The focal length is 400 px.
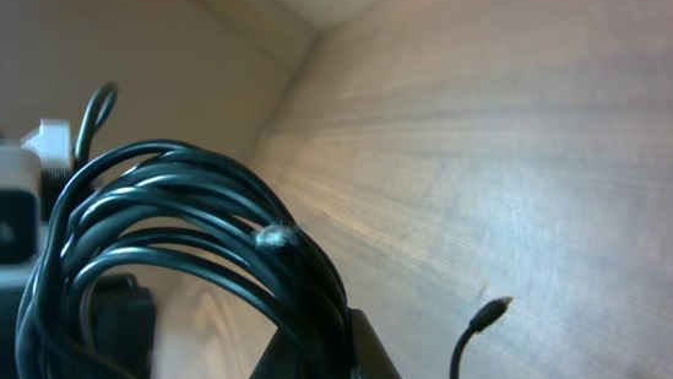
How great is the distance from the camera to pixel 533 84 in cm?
33.0

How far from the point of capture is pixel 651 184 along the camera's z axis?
226mm

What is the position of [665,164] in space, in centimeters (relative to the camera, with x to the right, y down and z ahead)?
(18.5, -1.4, 22.5)

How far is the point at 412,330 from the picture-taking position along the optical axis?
31.1 centimetres

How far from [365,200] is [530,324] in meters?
0.229

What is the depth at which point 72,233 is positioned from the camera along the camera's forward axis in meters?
0.098

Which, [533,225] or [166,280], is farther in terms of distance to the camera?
[166,280]

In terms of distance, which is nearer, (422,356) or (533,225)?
(533,225)

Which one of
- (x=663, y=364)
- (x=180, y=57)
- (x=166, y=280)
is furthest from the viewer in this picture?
(x=166, y=280)

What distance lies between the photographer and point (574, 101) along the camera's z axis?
0.291 meters

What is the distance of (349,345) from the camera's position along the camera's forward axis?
0.267ft

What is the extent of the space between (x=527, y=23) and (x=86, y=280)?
40.4 centimetres

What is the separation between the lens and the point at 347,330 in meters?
0.087

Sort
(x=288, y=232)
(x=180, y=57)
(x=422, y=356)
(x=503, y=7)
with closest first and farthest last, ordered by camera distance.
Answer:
(x=288, y=232) → (x=422, y=356) → (x=503, y=7) → (x=180, y=57)

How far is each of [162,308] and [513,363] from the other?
2.684 feet

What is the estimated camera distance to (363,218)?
1.421ft

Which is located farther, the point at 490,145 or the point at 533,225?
the point at 490,145

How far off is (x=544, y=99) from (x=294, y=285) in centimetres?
30.0

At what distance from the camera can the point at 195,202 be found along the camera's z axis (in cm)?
9.1

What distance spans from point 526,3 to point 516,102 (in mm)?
124

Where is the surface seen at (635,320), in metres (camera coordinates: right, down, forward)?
(0.152, 0.066, 0.204)

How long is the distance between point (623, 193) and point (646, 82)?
7.9 centimetres

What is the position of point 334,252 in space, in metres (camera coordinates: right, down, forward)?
(-0.003, 0.070, 0.446)
